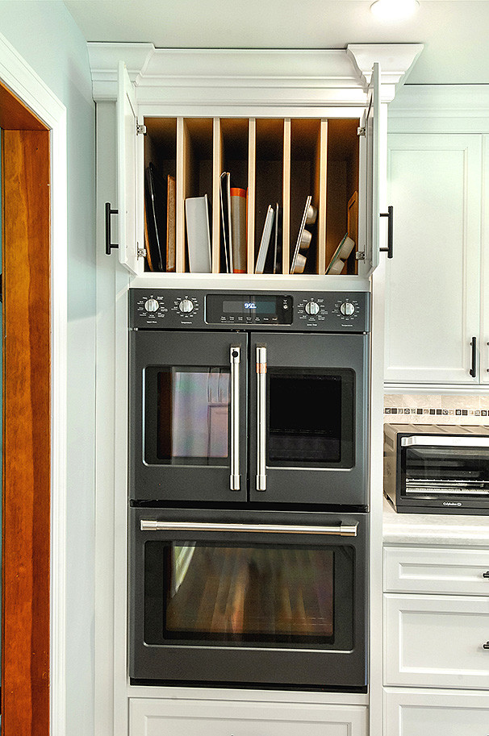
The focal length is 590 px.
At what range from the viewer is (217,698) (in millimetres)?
1839

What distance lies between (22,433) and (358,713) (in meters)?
1.33

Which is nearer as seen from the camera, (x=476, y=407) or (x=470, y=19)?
(x=470, y=19)

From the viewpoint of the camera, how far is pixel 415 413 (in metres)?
2.45

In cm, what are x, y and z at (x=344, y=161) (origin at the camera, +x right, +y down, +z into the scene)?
(37, -76, 217)

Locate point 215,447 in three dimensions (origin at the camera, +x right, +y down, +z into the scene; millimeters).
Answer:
(-91, 245, 1825)

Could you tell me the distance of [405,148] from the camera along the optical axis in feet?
6.79

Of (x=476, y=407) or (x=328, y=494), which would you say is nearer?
(x=328, y=494)

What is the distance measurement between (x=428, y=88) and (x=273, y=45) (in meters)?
0.61

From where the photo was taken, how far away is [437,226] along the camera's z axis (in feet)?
6.79

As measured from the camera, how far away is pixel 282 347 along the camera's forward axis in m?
1.81

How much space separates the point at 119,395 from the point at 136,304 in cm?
29

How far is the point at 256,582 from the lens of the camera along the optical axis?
1844mm

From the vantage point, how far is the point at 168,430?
1824 mm

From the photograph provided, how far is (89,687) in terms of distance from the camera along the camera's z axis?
1.82 meters

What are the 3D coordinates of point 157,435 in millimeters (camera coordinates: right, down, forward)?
(-269, 210, 1823)

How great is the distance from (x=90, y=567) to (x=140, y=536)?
7.0 inches

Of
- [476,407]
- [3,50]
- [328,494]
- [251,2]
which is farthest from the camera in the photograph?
[476,407]

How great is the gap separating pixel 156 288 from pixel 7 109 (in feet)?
2.17

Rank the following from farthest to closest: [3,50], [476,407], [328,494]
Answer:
[476,407] → [328,494] → [3,50]

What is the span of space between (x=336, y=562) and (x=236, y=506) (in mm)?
355

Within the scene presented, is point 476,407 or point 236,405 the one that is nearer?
point 236,405

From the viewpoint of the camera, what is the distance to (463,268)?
207 cm
